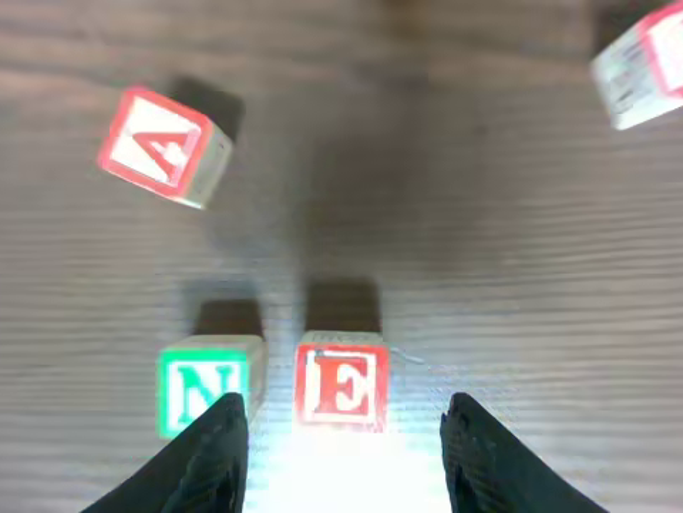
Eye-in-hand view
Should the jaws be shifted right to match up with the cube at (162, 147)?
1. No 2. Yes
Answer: 1
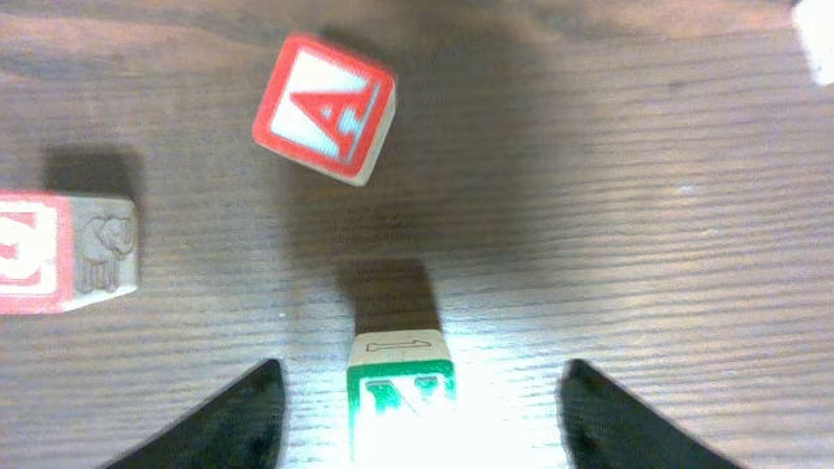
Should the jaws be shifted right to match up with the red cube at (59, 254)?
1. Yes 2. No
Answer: 2
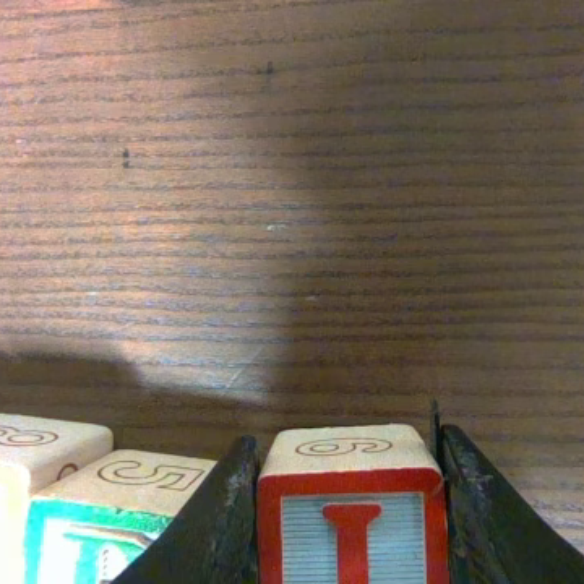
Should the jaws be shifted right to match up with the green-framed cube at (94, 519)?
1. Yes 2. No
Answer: 2
